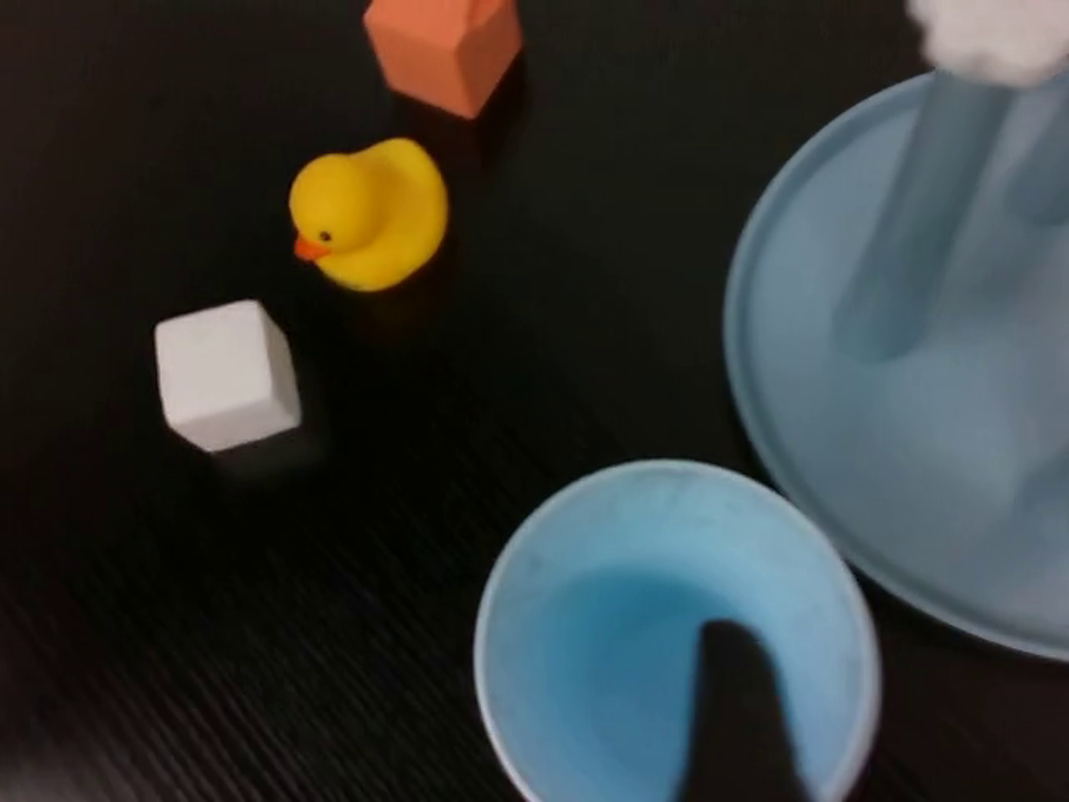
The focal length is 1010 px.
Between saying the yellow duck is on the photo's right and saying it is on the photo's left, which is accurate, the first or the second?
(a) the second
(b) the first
(a)
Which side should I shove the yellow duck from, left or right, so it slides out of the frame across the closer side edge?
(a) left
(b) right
(b)
